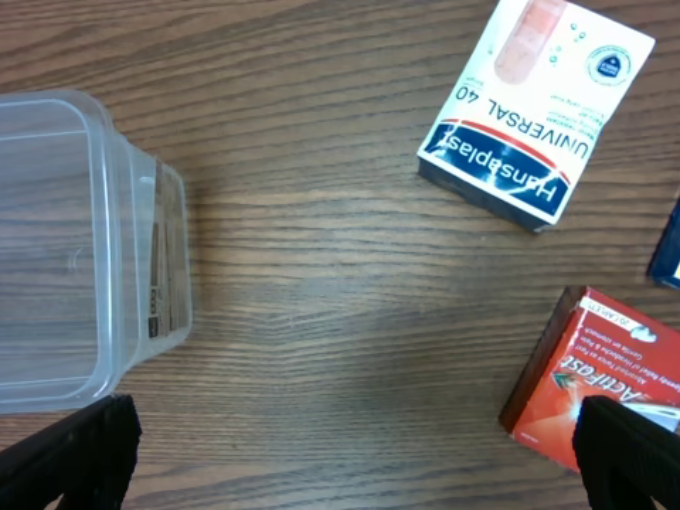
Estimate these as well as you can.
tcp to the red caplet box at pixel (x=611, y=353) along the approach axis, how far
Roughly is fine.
About 12 cm along the axis.
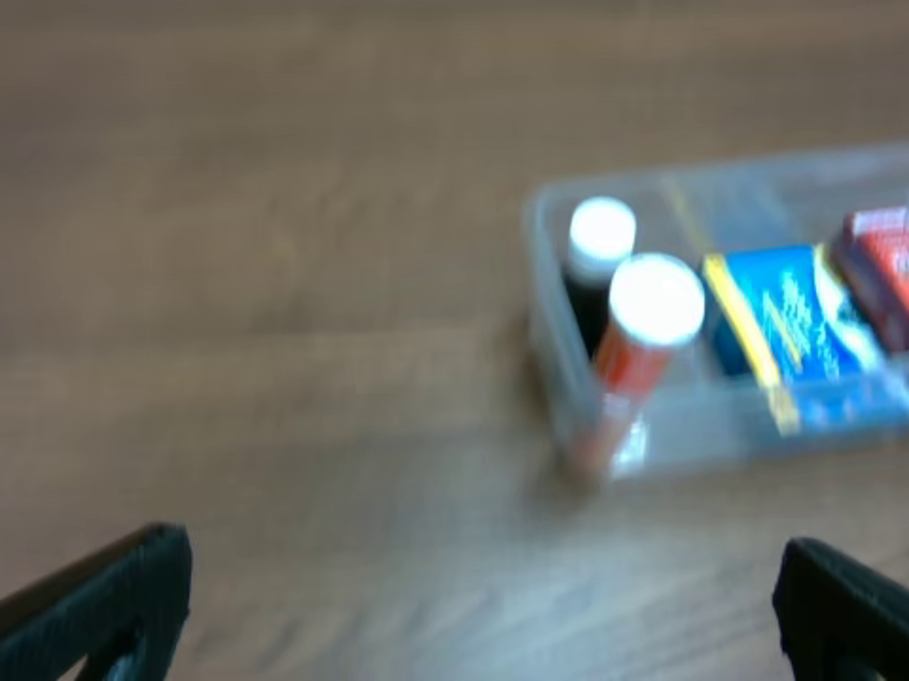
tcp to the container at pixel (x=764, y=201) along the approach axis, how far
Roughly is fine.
About 28 cm along the axis.
